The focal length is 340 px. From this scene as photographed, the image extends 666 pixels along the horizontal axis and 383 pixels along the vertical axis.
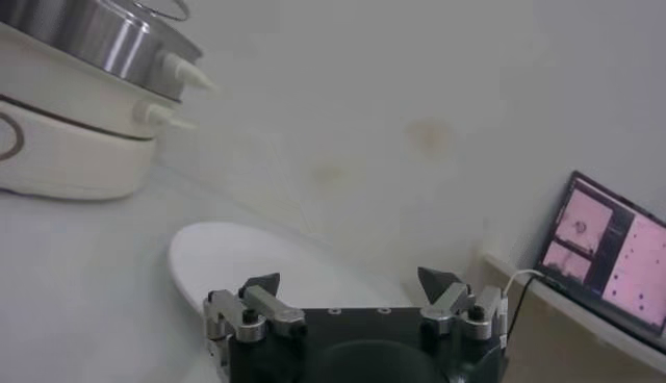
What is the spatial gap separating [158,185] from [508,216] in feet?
2.368

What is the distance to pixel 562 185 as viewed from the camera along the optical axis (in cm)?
77.2

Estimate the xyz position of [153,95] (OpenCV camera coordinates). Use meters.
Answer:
(-0.206, -0.116, 0.386)

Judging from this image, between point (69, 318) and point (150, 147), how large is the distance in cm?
27.1

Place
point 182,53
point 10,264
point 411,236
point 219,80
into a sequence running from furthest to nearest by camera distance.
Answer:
point 411,236 > point 219,80 > point 182,53 > point 10,264

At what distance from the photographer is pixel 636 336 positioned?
0.495m

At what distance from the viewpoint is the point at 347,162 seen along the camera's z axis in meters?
0.731

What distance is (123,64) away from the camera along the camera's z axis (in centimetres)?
34.6

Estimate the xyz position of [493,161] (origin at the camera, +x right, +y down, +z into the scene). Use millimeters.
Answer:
(349, -79, 754)

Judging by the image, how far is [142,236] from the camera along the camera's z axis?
38.9 cm

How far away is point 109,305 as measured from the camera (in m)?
0.264

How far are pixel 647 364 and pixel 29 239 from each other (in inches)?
26.68

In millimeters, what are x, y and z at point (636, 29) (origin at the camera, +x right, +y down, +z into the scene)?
(649, -363, 735)

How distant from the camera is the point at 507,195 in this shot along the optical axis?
0.766m

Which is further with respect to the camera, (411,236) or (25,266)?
(411,236)

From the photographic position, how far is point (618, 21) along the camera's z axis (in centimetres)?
72.9

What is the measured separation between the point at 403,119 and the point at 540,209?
380 mm

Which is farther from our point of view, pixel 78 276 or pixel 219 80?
pixel 219 80

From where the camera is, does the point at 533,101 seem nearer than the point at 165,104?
No

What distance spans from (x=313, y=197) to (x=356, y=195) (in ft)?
0.302

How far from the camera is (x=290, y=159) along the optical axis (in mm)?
722

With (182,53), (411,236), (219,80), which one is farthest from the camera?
(411,236)

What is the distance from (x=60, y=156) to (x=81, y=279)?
0.148 m
